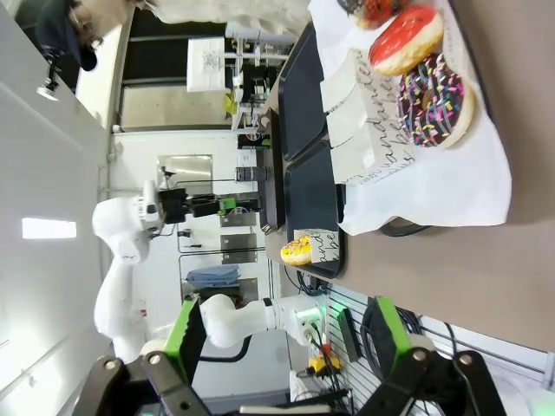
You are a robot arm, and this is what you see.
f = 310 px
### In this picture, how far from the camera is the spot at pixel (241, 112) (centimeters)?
253.5 centimeters.

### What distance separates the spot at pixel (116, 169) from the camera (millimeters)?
3550 millimeters.

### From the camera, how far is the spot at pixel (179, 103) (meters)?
3.731 meters.

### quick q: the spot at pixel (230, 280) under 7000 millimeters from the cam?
Yes.

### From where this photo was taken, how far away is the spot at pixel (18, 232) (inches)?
72.5 inches.

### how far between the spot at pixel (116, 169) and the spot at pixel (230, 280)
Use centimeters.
198.9 centimeters.

